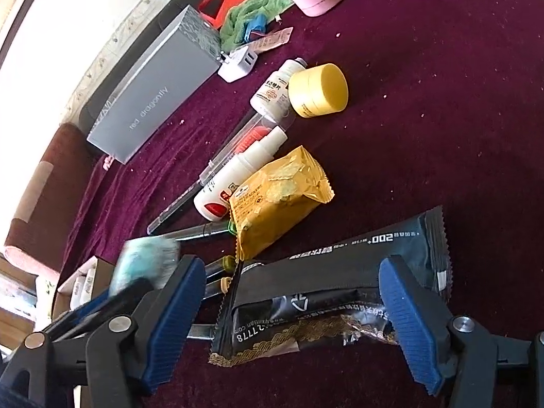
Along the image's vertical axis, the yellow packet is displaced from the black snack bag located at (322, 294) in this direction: up.
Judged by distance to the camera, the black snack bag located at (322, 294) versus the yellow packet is closer.
